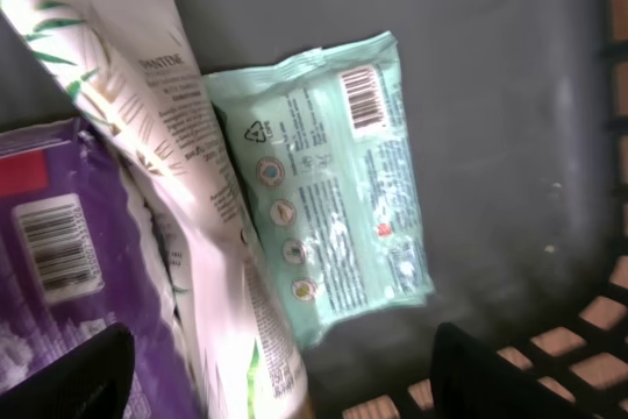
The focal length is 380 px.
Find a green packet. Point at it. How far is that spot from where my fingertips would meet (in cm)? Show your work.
Where the fingertips would meet: pixel (272, 344), depth ≈ 9.5 cm
Green packet: pixel (312, 109), depth ≈ 16.4 cm
Forward = object depth - fingertip depth = 16.4 - 9.5 = 6.9 cm
Right of the fingertips ≈ 1.7 cm
Down from the fingertips ≈ -7.7 cm
Straight-line distance = √(forward² + right² + down²) = √(6.9² + 1.7² + (-7.7)²) = 10.5 cm
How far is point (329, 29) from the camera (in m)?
0.170
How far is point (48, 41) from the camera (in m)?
0.107
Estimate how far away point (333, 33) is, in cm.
17.1
